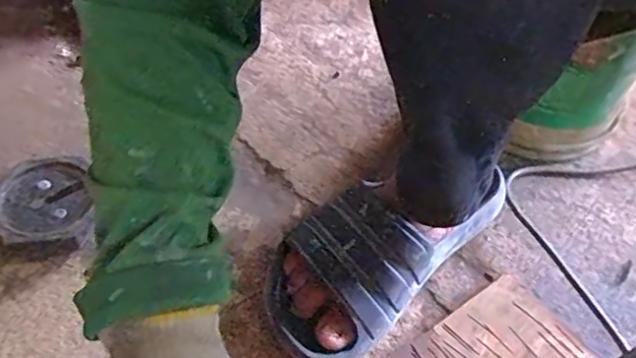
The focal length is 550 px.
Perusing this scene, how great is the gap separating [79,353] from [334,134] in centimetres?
33.5

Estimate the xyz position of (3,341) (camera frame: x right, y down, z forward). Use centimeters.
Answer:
(-24.8, 12.8, 42.3)

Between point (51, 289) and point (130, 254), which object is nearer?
point (130, 254)

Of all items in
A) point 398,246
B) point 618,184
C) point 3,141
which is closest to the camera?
point 398,246

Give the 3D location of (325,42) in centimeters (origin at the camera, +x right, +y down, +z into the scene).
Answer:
(1.0, -17.4, 71.0)

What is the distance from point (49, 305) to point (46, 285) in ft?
0.06

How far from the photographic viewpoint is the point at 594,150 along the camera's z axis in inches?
24.63

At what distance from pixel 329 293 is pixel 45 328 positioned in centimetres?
23.2

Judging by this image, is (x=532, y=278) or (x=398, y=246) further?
(x=532, y=278)

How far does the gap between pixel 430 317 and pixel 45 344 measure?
320 mm

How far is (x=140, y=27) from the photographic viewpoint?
0.29m

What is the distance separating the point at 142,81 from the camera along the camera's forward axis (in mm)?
291

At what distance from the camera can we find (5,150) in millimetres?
545

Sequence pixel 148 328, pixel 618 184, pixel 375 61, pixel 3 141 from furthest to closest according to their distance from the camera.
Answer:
1. pixel 375 61
2. pixel 618 184
3. pixel 3 141
4. pixel 148 328

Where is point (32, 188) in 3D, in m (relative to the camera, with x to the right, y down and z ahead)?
(-0.262, 0.009, 0.496)

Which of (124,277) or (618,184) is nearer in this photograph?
(124,277)

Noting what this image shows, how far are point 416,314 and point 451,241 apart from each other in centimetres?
7.3

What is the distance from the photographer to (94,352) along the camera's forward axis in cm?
43.0

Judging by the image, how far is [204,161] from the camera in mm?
303

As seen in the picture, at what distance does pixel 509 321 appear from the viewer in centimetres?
47.2

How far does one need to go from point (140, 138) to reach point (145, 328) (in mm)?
98

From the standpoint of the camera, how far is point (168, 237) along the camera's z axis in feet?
0.92

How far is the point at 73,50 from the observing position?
65.6 cm
